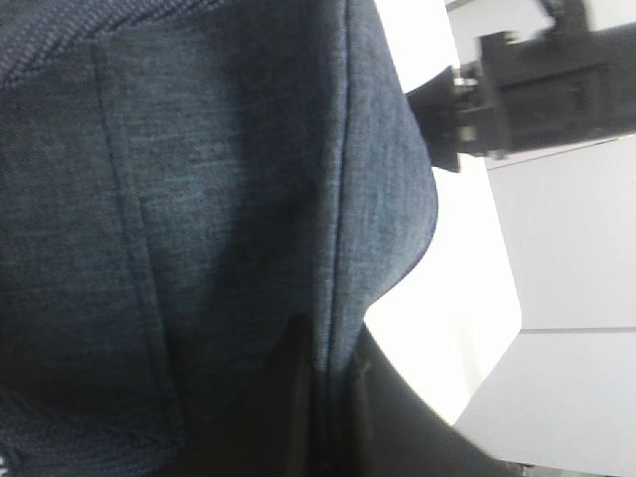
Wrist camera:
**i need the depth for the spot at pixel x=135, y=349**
Estimated at 12.2 cm.

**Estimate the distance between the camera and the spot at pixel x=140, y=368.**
Its depth is about 12.2 cm.

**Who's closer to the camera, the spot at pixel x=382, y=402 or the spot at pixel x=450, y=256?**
The closer one is the spot at pixel x=382, y=402.

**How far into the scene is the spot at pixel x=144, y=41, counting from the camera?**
Around 13.1 cm.

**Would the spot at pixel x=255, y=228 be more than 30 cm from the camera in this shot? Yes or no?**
no

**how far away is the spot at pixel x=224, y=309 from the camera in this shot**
The camera is 12.6 cm from the spot at pixel x=224, y=309.

